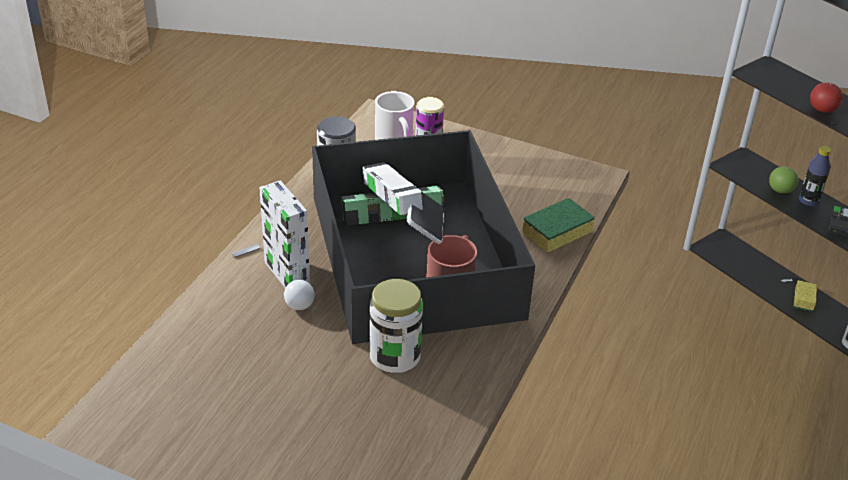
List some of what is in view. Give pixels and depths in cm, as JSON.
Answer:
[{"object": "mug", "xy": [393, 115], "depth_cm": 218.4}, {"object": "box", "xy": [392, 187], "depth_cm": 191.4}]

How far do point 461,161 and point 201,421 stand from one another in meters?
0.74

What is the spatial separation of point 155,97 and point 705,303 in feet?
6.87

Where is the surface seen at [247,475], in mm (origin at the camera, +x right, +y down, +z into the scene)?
(-252, 337, 1589)

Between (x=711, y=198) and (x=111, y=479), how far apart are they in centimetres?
304.6

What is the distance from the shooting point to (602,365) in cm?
307.6

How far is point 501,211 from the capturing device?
1.93 m

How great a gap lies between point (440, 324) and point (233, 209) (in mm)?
1867

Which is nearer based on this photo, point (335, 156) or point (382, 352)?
point (382, 352)

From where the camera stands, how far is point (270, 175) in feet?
12.18

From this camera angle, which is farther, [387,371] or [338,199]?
[338,199]

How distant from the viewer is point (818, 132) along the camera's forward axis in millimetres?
4041

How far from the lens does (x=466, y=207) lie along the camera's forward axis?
2.09m

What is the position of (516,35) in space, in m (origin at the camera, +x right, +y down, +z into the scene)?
(0.359, -0.793, 4.309)

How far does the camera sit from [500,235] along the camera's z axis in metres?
1.95

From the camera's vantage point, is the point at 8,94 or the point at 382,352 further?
the point at 8,94

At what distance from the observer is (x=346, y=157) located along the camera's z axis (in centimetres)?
205.5

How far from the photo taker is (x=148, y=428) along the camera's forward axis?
1.65 meters
